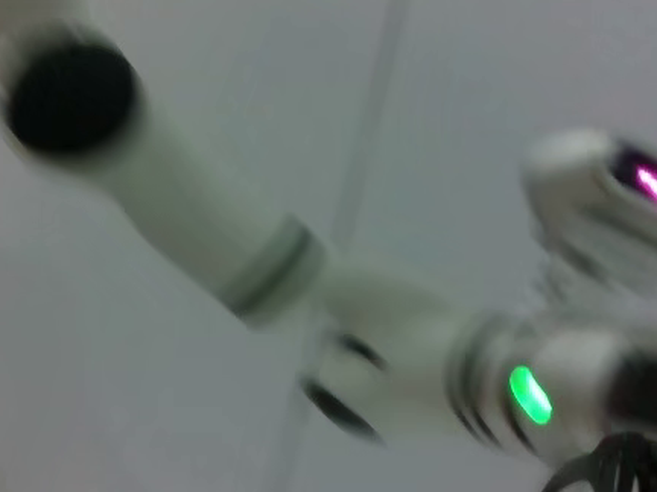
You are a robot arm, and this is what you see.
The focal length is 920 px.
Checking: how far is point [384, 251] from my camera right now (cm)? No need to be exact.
Around 76 centimeters

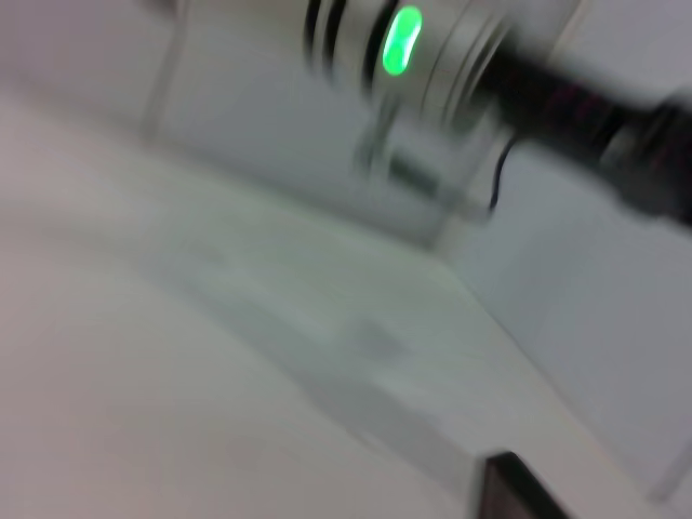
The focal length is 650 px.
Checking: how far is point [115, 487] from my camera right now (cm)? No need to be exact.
Around 26 centimeters

